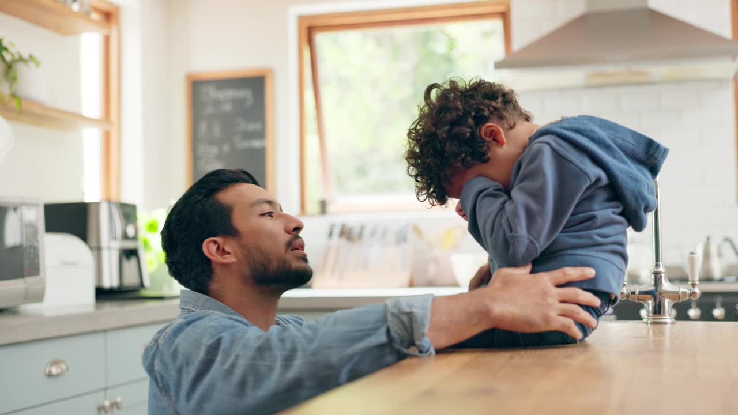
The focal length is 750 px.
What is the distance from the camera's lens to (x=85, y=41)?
13.4 feet

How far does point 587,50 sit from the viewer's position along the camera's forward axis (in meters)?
3.10

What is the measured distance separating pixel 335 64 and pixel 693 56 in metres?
2.06

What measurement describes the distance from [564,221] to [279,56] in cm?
345

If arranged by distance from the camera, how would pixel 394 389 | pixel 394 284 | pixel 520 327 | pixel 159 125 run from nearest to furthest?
1. pixel 394 389
2. pixel 520 327
3. pixel 394 284
4. pixel 159 125

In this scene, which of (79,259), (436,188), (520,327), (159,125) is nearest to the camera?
(520,327)

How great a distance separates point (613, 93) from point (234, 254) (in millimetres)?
2903

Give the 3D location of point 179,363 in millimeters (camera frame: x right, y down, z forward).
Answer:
(-244, 202, 968)

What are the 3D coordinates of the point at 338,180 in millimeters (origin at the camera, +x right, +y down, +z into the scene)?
(-176, -159, 4375)

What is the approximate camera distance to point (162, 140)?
4336 mm

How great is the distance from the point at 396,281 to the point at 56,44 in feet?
6.59

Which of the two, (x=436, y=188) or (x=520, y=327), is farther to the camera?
(x=436, y=188)

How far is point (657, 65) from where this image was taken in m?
3.11

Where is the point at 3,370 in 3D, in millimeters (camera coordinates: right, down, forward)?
(-928, 414, 1909)

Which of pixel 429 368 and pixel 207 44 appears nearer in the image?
pixel 429 368

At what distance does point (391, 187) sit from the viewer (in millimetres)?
4309

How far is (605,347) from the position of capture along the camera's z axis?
942 millimetres

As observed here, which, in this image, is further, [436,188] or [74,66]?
[74,66]

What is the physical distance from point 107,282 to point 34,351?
3.38 ft

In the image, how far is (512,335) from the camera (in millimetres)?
987

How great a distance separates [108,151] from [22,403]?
97.0 inches

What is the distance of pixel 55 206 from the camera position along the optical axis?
3109 mm

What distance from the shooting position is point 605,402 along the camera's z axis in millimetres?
599
